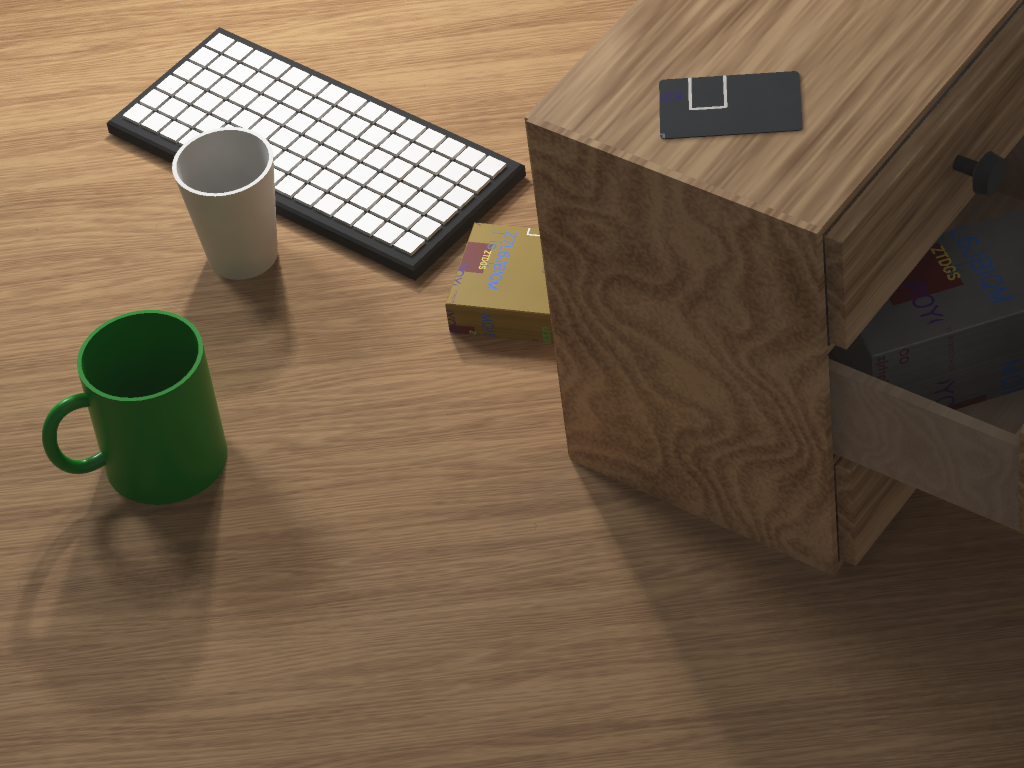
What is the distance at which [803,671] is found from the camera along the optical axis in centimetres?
215.0

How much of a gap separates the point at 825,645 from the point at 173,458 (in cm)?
45.6

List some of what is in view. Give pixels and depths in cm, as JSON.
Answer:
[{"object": "keyboard", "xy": [328, 151], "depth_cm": 251.3}, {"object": "mug", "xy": [146, 409], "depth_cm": 223.9}]

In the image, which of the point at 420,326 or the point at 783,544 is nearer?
the point at 783,544

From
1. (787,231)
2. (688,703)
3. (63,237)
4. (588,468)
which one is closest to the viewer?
(787,231)

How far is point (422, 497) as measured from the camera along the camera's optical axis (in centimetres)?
228.6

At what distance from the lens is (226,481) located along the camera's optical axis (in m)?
2.315

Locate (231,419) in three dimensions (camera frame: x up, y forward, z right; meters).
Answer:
(-0.025, 2.355, -0.194)

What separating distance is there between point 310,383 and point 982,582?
19.57 inches

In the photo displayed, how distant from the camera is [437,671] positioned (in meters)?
2.180

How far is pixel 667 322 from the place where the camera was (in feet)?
6.981

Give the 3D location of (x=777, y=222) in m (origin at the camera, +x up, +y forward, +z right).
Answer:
(0.095, 1.998, 0.156)

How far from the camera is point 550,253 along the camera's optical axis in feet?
7.065

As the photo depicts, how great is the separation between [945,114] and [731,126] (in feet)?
0.425

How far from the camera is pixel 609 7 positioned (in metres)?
2.622

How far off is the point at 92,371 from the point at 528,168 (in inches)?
15.49

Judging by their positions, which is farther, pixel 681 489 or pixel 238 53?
pixel 238 53

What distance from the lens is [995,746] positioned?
2.094 m
